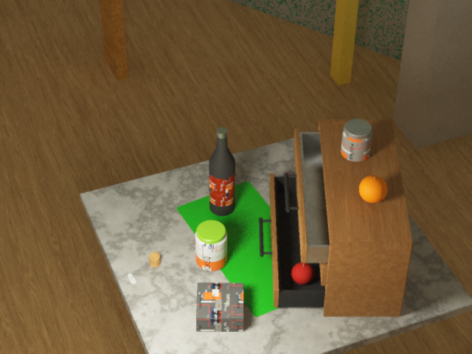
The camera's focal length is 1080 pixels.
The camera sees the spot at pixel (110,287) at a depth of 424 centimeters.
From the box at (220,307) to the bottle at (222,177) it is 41 centimeters.
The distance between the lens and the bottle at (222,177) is 310 centimeters.
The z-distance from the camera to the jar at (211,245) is 297 centimeters.
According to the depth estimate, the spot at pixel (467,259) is 437 centimeters from the camera.
